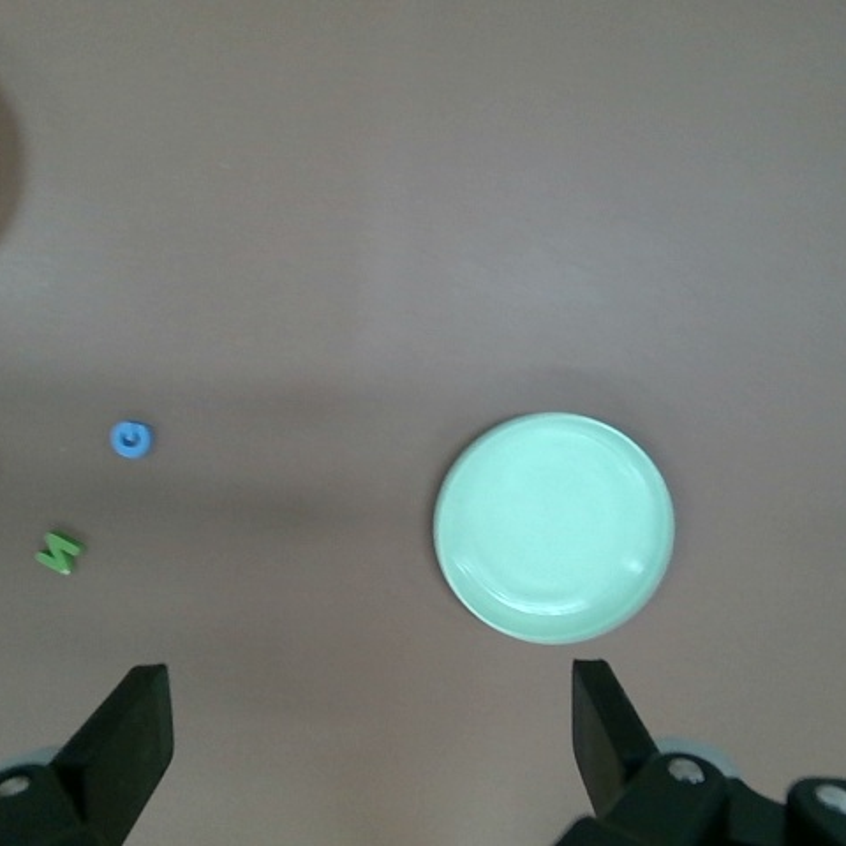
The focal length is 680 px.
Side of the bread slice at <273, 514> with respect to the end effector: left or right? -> I'd need a view that shows the bread slice, and this one doesn't.
